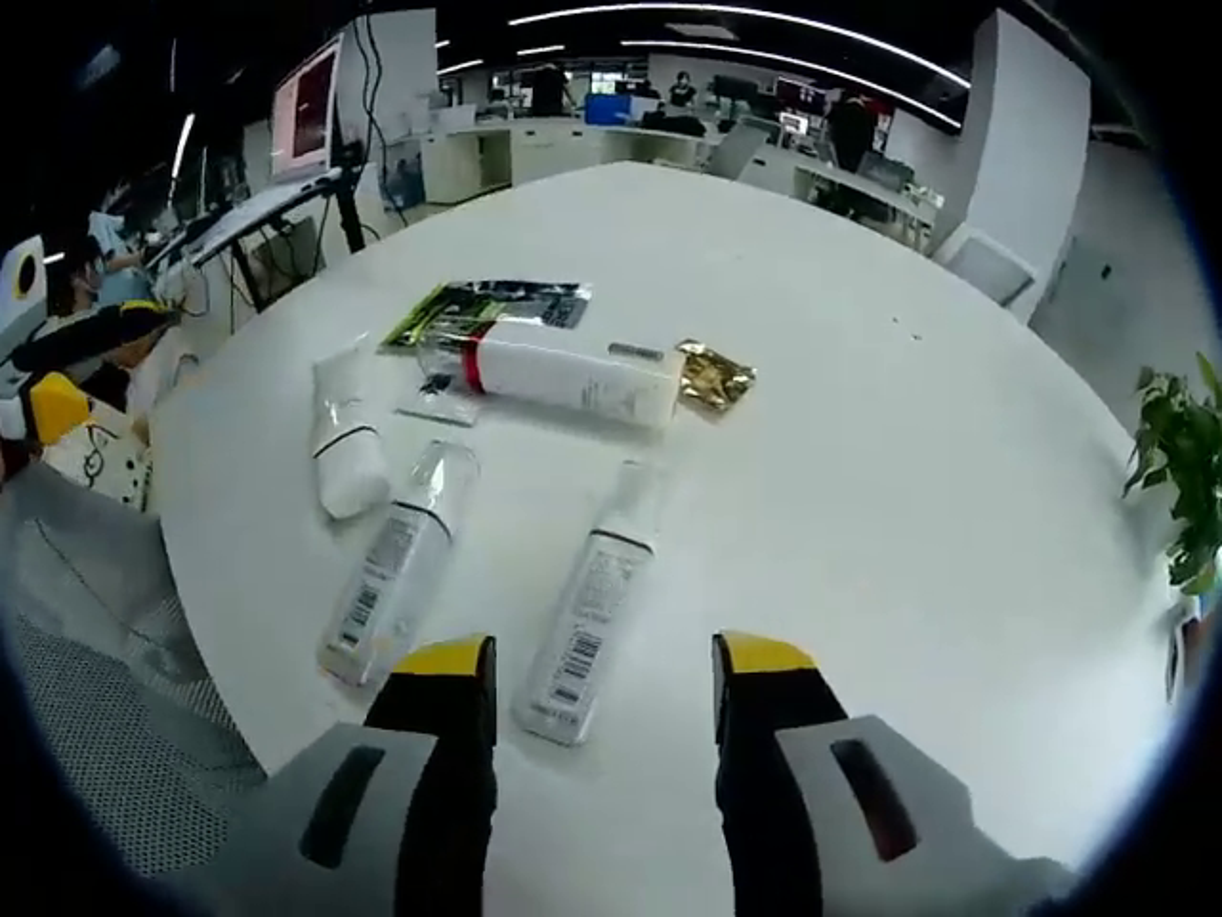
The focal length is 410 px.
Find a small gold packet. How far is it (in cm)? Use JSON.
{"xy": [715, 383], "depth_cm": 26.4}
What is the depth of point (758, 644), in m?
0.094
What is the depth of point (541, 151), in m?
2.151
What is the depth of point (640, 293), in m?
0.347
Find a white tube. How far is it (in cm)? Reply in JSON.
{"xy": [554, 707], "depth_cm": 11.6}
